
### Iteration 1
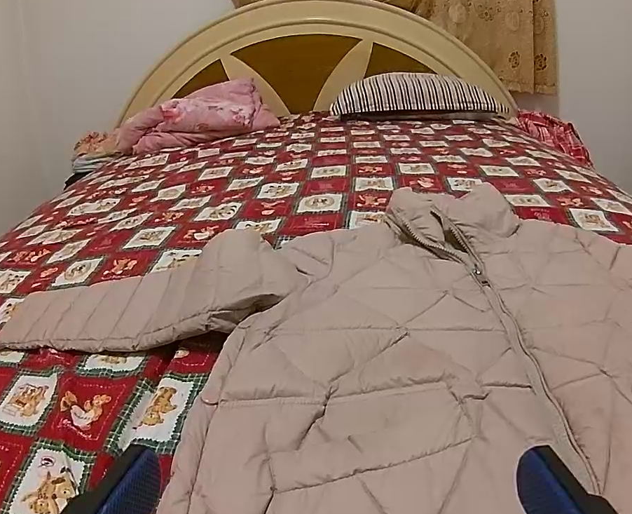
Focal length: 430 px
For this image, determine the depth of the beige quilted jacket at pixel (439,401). about 10.6 inches
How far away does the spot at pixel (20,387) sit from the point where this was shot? about 14.4 inches
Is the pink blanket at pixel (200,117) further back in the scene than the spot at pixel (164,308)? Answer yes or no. yes
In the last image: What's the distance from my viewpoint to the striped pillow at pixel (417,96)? about 54.9 inches
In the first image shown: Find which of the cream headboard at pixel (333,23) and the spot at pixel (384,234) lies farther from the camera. the cream headboard at pixel (333,23)

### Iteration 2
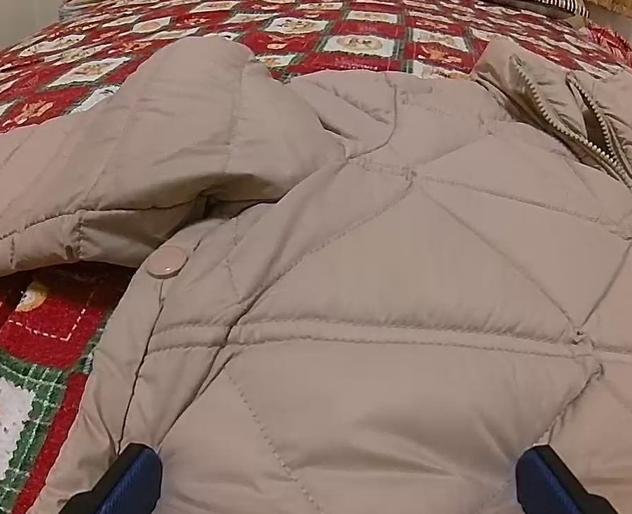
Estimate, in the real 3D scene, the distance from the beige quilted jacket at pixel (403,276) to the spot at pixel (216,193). about 2.8 inches
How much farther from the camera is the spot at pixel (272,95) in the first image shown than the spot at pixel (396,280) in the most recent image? 64.0 inches
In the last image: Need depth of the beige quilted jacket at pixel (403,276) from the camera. about 4.9 inches
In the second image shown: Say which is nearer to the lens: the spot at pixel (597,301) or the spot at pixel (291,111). the spot at pixel (597,301)
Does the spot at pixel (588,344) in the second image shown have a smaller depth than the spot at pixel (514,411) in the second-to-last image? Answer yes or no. yes
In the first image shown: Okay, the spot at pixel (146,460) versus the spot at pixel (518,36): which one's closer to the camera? the spot at pixel (146,460)
